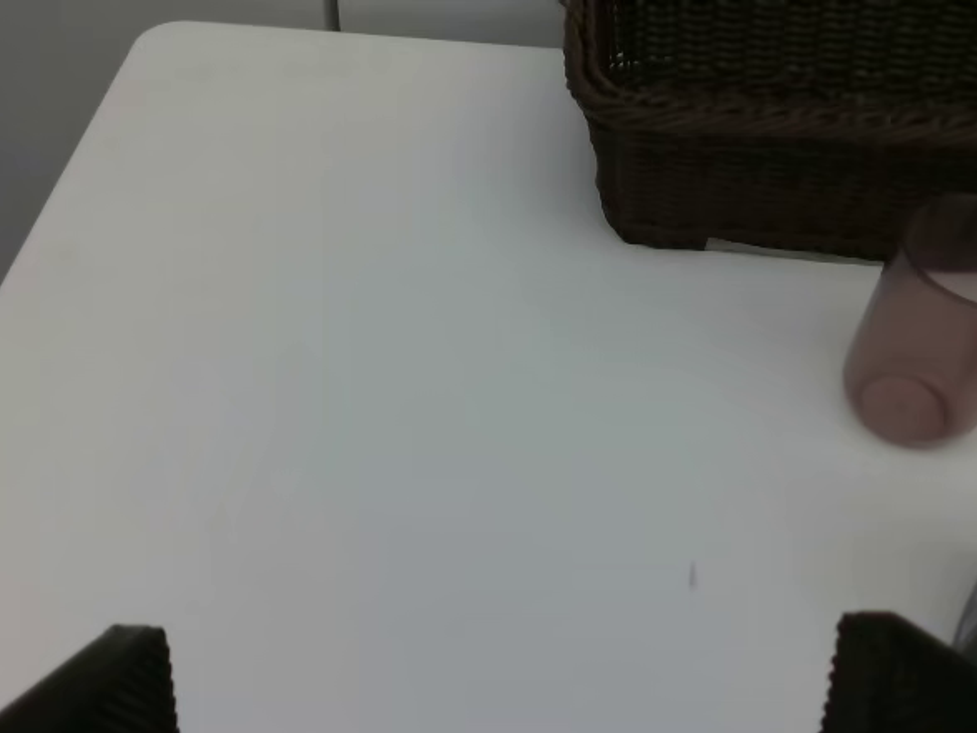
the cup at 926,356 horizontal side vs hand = Right
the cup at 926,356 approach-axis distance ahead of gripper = 0.285 m
